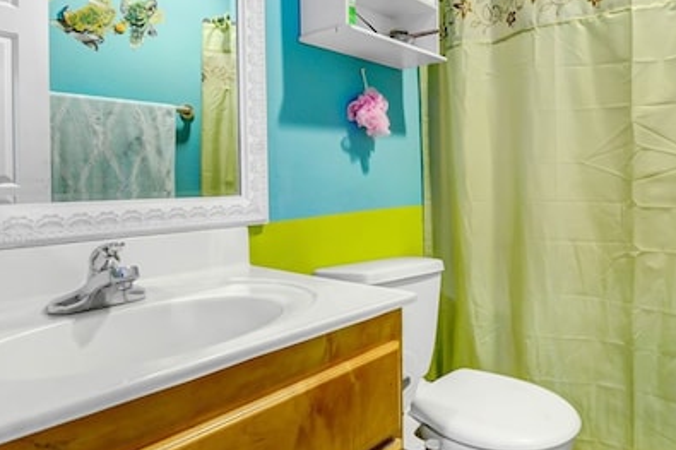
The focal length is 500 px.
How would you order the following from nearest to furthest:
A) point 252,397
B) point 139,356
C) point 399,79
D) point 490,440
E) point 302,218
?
point 252,397 → point 139,356 → point 490,440 → point 302,218 → point 399,79

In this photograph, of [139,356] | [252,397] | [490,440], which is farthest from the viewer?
[490,440]

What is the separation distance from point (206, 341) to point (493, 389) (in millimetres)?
819

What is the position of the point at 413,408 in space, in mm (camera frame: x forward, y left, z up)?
(1378, -211, -485)

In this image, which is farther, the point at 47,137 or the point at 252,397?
the point at 47,137

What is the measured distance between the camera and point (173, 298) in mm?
1027

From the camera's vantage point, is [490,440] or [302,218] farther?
[302,218]

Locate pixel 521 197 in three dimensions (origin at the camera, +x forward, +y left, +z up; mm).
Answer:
(1626, -628, 93)

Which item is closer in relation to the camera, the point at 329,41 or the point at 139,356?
the point at 139,356

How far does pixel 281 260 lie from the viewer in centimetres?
136

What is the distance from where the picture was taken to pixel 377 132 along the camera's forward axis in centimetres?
155

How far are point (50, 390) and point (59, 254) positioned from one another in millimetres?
485

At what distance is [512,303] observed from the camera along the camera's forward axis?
1695 millimetres

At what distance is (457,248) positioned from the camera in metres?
1.77

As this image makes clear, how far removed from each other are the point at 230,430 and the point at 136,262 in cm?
51

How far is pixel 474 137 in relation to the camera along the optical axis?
169 centimetres

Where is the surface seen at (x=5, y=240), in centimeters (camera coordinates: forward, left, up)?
(97, 56, -2)

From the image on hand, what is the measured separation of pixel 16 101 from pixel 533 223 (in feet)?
4.54

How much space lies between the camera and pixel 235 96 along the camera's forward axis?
124 centimetres

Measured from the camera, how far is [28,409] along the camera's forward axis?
56cm

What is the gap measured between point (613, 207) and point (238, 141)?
1.12 meters

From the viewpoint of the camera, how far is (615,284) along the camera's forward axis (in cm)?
147

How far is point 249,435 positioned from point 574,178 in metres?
1.23
